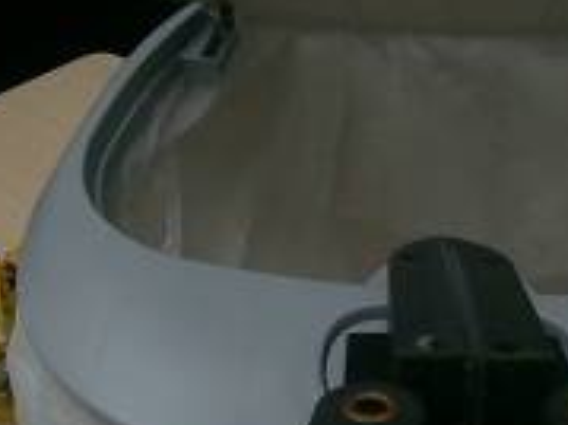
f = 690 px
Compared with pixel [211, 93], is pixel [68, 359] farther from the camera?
No
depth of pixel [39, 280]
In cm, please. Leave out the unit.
13.9
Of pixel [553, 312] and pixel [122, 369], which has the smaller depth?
pixel [553, 312]
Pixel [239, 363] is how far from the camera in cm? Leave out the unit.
11.2
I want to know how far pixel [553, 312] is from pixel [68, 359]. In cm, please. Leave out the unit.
8.2
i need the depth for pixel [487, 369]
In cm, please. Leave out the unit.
7.3
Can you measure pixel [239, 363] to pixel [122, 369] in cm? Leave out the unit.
2.0
